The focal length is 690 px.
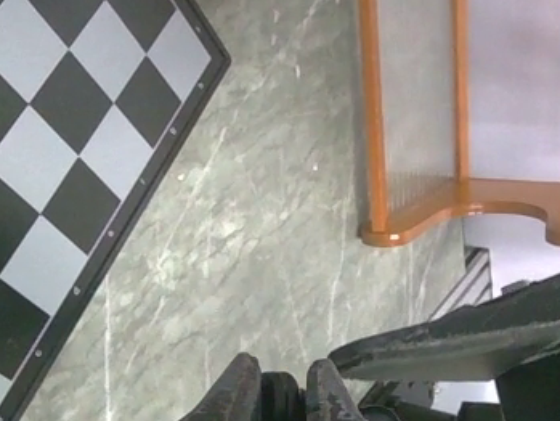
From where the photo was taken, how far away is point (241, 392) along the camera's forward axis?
0.11 m

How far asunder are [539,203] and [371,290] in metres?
0.16

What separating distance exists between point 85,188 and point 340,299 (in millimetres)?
272

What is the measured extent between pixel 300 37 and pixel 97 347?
244mm

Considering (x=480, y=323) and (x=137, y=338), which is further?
(x=137, y=338)

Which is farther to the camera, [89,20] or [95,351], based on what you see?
[95,351]

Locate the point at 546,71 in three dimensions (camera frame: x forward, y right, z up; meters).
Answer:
(0.630, 0.242, 0.125)

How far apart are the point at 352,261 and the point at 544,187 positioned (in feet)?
0.64

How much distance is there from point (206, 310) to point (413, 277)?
0.29m

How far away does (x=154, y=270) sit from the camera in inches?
14.75

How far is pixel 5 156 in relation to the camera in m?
0.28

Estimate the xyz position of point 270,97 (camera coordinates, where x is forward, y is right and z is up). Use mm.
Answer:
(448, -5, 70)

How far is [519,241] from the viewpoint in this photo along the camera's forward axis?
2.548 feet

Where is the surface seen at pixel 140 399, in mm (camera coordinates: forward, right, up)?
(371, -75, -102)

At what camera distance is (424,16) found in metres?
0.60

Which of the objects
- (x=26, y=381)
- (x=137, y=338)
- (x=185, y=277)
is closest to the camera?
(x=26, y=381)

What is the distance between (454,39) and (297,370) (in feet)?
1.88

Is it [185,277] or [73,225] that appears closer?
[73,225]

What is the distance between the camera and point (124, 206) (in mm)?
335

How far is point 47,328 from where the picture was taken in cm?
30.2

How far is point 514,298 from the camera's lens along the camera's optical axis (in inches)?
6.49

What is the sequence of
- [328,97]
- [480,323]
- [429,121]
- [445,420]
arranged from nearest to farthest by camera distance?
1. [480,323]
2. [328,97]
3. [445,420]
4. [429,121]

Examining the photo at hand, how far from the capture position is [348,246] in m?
0.54
